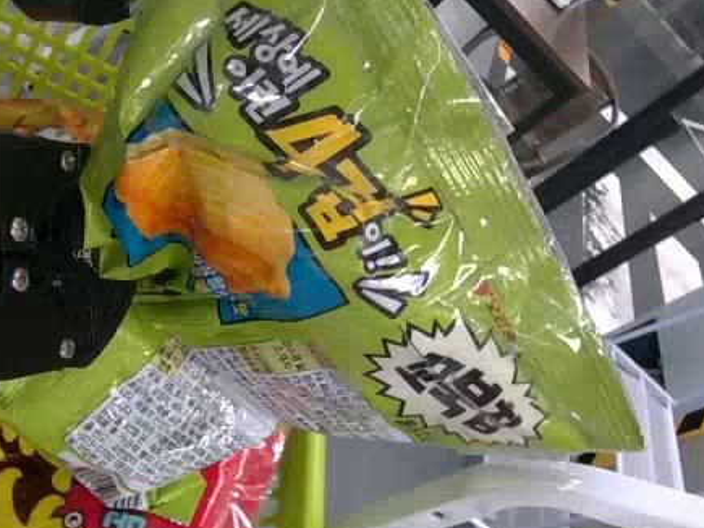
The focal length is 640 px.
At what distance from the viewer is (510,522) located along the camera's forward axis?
5.793ft

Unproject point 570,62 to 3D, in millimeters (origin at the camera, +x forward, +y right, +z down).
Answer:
(1212, 417, -387)

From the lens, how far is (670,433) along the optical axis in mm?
1758

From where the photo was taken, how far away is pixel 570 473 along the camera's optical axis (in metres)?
0.26

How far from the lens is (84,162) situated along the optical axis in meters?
0.15

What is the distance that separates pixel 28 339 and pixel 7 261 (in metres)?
0.02

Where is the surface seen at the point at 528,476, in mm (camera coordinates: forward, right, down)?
(264, 72, 88)

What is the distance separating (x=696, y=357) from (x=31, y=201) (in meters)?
2.18

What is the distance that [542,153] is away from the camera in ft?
7.75

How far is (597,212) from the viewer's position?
3.69 metres

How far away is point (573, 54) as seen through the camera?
49.75 inches

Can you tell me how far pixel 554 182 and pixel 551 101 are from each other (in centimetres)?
75.2

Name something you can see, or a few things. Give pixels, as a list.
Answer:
- green bag [369, 238]

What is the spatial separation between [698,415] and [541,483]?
6.219 feet

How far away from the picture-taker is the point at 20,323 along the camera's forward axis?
131 mm
